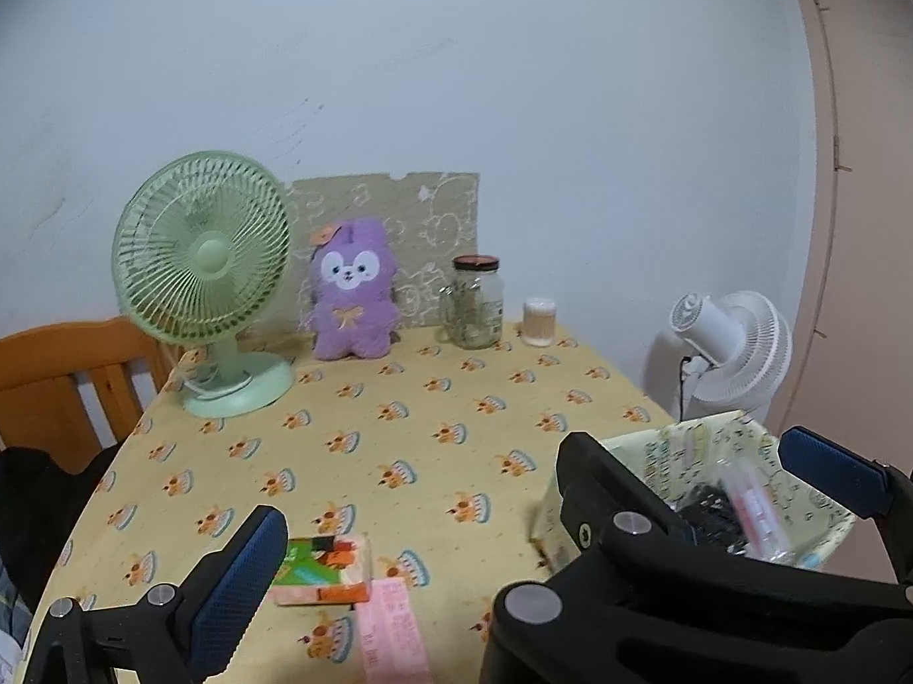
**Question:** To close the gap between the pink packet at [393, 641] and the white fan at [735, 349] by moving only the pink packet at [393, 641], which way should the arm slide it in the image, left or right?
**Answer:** right

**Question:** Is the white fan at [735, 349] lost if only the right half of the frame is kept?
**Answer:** no

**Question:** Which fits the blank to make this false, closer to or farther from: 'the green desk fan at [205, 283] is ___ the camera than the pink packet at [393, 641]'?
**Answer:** closer to

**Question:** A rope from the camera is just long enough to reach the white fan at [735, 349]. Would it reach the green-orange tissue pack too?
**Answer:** yes

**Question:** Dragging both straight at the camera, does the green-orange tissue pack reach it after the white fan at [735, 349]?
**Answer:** no

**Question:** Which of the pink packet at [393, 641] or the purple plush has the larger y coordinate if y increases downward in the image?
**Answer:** the pink packet

